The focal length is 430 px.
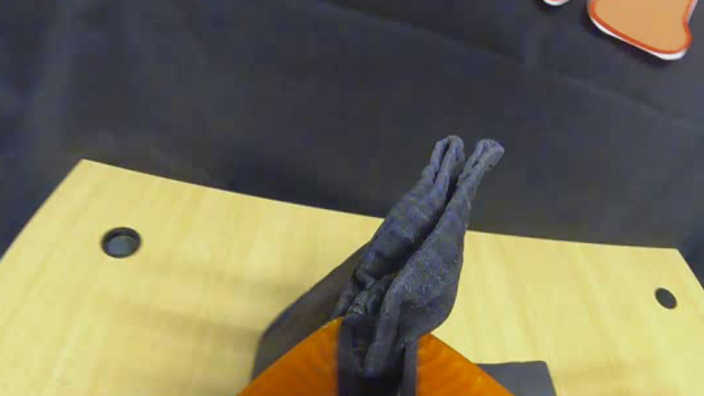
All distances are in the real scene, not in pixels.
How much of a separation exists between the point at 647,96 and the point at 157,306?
2.400 feet

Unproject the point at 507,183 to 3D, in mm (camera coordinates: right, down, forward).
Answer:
(241, -22, 618)

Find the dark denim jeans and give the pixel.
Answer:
[413,258]

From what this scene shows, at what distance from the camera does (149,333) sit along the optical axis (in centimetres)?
42.6

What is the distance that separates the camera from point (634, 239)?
71.2 cm

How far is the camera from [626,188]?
24.00 inches

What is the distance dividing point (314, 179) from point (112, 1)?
0.429 meters

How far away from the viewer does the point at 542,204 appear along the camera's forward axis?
0.649 m

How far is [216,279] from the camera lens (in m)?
0.511

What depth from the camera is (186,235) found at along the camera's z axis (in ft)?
1.840

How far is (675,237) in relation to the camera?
0.704 meters

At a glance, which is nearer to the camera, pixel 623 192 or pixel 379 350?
pixel 379 350

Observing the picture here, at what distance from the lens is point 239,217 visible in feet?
2.021

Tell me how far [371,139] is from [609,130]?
358 millimetres

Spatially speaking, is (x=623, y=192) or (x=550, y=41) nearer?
(x=550, y=41)

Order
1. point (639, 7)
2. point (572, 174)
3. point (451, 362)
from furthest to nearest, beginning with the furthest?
point (572, 174) → point (639, 7) → point (451, 362)

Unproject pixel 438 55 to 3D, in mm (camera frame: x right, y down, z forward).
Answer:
(105, -198, 477)

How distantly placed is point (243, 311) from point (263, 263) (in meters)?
0.090
